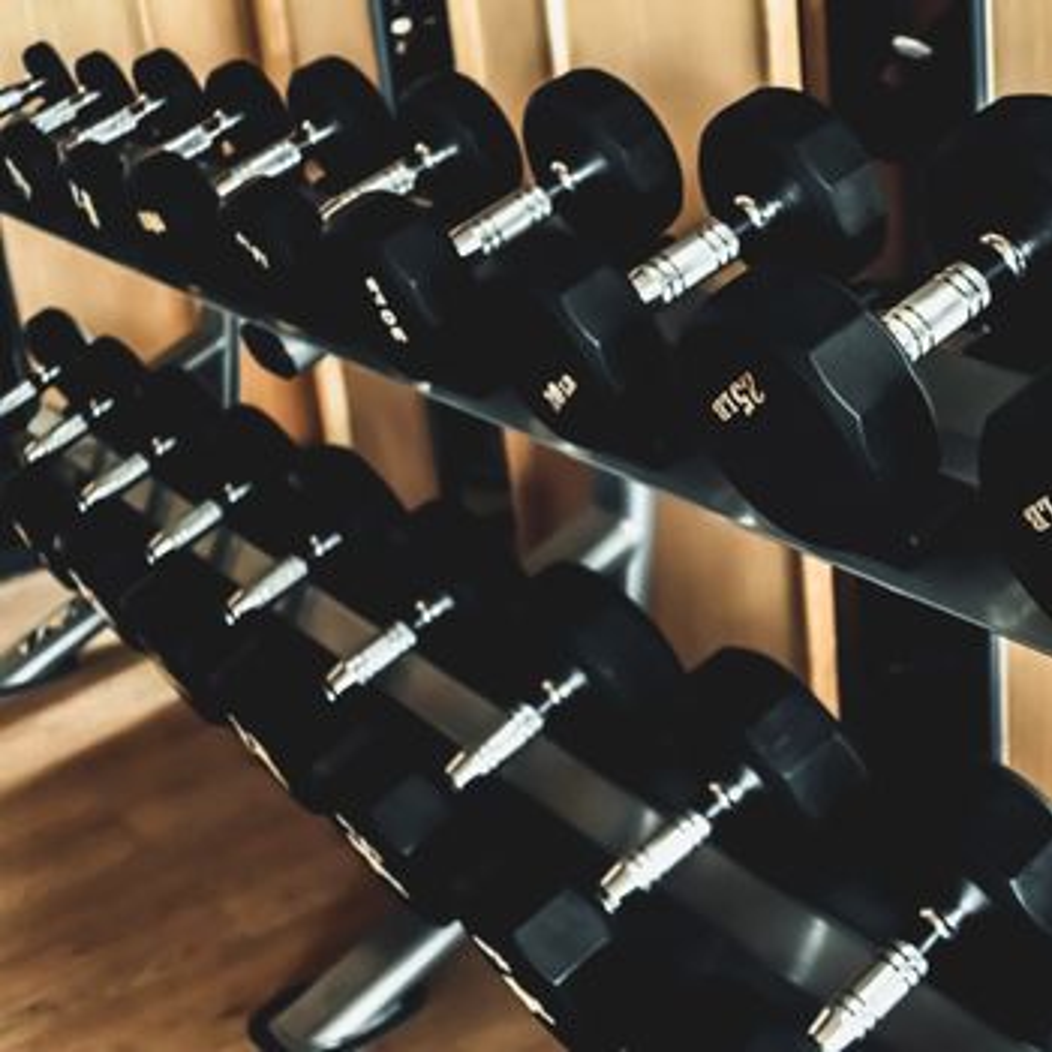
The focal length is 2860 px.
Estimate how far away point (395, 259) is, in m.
1.522
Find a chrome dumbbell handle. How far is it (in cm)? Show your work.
Location: (674, 843)
Edges: (599, 903), (755, 773)
Apparent span = √((755 - 599)² + (903 - 773)²) = 203 px
Real span ≈ 11.4 cm
Depth = focal length · real span / apparent span = 2860 · 11.4 / 203 = 160.6 cm
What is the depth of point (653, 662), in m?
1.746
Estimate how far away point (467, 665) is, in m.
1.847
